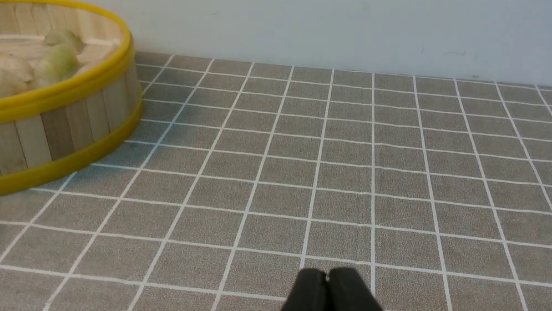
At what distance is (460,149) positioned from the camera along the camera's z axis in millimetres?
465

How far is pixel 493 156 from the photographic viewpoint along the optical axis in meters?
0.455

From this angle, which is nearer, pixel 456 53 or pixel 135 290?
pixel 135 290

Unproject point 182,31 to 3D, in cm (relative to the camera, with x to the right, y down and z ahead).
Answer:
(-10.9, -14.5, 60.9)

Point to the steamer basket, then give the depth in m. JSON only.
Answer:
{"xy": [46, 134], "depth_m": 0.390}

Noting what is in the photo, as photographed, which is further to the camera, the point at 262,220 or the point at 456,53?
the point at 456,53

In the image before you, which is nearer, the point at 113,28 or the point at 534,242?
the point at 534,242

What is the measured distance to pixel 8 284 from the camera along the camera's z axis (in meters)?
0.322

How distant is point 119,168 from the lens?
16.98 inches

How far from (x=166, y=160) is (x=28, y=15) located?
9.18 inches

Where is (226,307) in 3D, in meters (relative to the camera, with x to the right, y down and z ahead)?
(-0.030, 0.092, 0.303)

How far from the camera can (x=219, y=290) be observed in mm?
317

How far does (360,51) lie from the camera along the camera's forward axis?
59.5 centimetres

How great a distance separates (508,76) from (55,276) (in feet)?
1.702

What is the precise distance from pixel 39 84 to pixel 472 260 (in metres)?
0.386

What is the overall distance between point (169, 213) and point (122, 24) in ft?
0.675

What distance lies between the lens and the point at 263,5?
0.579 meters

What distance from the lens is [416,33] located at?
1.880ft
